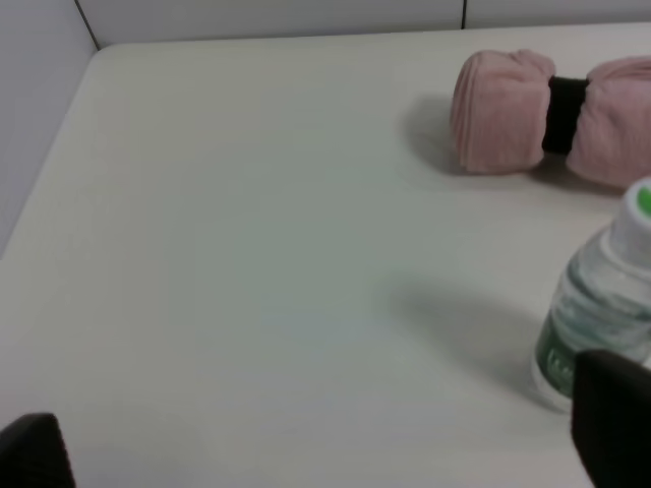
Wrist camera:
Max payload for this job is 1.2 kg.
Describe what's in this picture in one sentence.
A pale tabletop with a rolled pink cloth held by a black band near the top right, a clear bottle at the right edge, and dark gripper tips in the lower corners.
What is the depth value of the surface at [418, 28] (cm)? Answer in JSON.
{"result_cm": 71}
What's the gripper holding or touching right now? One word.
Nothing
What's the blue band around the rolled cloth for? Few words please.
The band is black, not blue; it seems to hold the roll together.
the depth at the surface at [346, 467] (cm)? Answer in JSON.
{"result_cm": 41}
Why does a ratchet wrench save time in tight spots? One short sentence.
It lets you keep turning a fastener by swinging the handle back and forth without lifting it off.
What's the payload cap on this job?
The payload cap is 1.2 kg.
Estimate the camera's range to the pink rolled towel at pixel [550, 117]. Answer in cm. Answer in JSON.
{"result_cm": 50}
